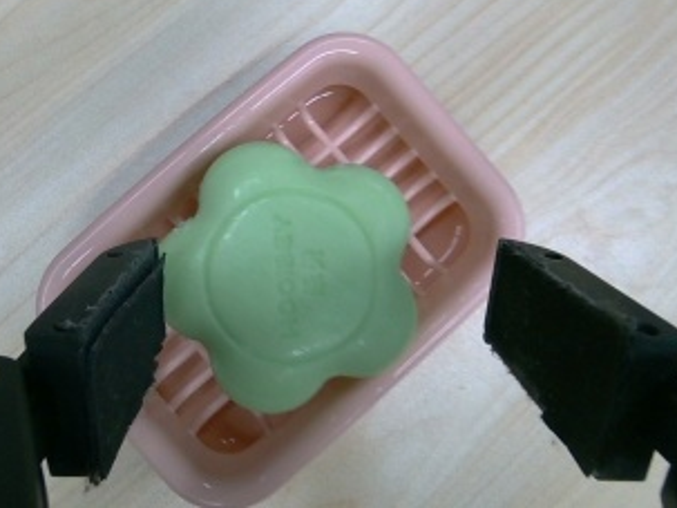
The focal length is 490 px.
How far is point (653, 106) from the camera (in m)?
0.17
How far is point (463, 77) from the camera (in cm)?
16.4
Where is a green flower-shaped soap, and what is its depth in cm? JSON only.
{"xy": [289, 294], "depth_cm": 10.9}
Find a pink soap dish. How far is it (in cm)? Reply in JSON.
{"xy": [340, 104], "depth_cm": 15.0}
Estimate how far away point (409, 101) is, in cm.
13.4
